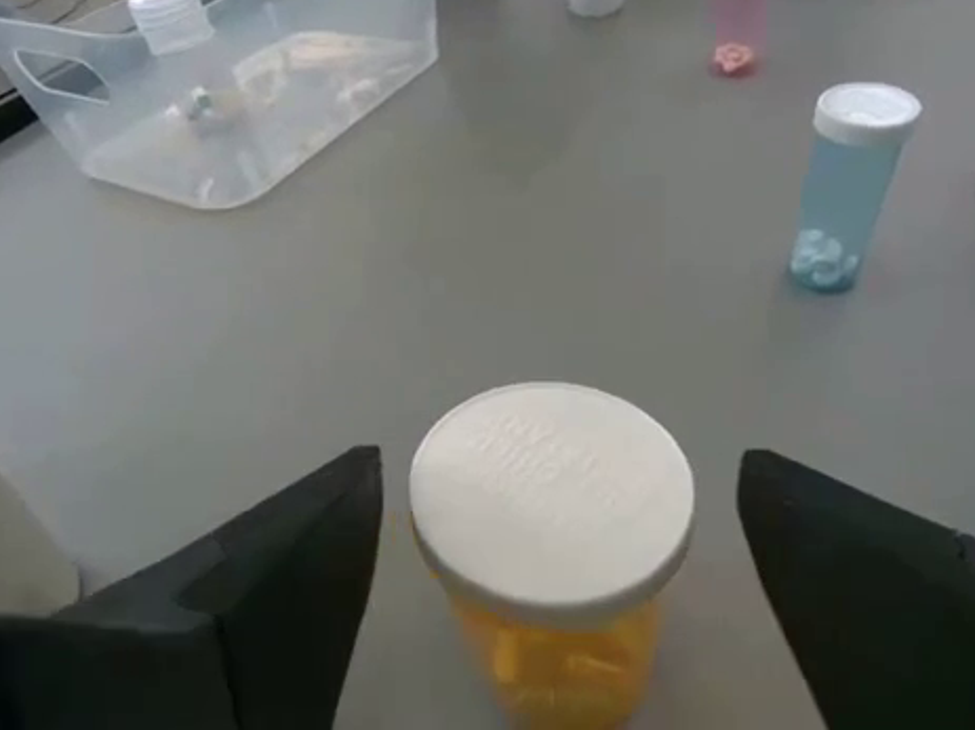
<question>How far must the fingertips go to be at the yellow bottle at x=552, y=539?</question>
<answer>1.7 cm</answer>
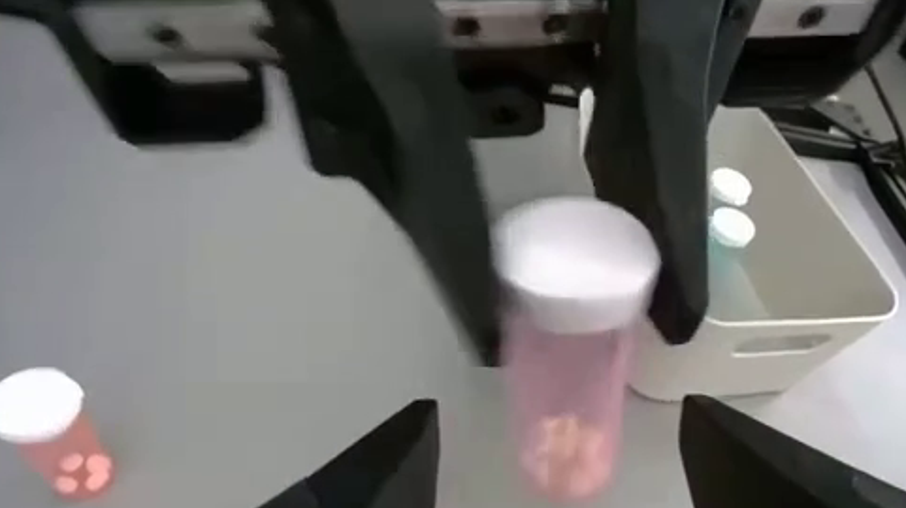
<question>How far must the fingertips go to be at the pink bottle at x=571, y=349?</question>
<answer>1.7 cm</answer>
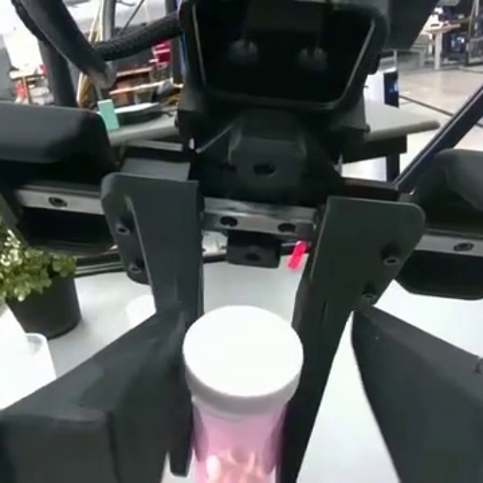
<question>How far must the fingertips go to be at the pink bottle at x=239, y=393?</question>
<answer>2.9 cm</answer>
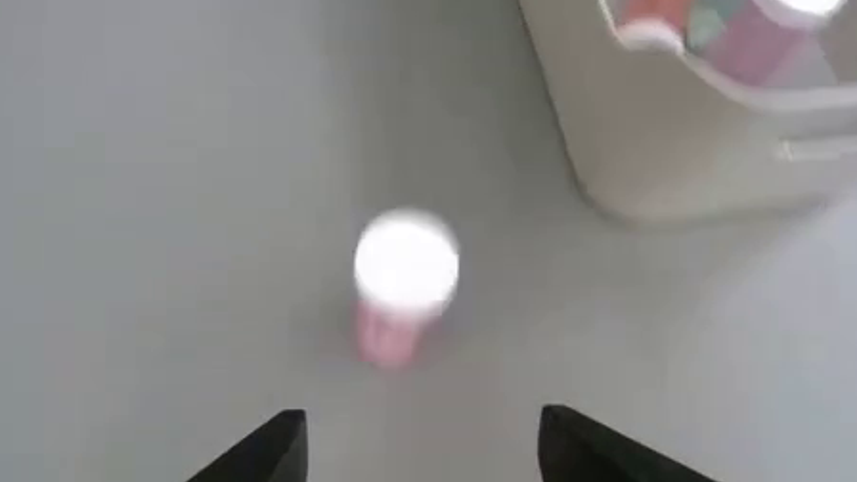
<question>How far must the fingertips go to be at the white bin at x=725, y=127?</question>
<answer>12.1 cm</answer>
